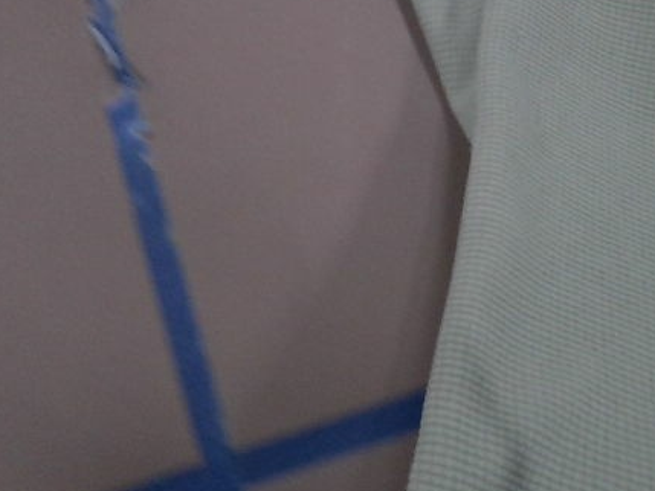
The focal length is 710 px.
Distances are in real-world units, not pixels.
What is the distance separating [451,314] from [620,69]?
0.335 ft

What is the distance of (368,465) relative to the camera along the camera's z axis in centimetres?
20.0

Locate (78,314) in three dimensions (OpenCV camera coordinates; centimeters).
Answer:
(-7.2, 2.0, 21.1)

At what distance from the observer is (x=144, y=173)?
8.67 inches

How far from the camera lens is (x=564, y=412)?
176 mm

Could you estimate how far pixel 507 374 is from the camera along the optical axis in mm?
177

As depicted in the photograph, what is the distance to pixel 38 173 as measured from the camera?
0.221 meters

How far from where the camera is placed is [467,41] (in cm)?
22.6

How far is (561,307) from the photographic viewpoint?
0.190 meters

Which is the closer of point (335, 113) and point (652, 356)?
point (652, 356)

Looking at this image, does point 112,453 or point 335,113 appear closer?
point 112,453

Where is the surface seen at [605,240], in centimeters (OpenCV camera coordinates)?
(8.0, -0.1, 20.1)

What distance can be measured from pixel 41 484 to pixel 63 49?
5.21 inches

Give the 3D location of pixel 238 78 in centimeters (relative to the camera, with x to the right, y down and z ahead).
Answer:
(-2.8, -5.4, 22.7)

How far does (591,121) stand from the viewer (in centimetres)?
21.5

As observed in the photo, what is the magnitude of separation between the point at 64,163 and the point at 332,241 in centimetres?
8.6

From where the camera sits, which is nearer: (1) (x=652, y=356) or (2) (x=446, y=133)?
(1) (x=652, y=356)

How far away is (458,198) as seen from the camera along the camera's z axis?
0.710 ft

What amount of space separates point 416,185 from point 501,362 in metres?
0.064

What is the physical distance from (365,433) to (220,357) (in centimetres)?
4.7

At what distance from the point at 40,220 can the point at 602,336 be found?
0.543 ft
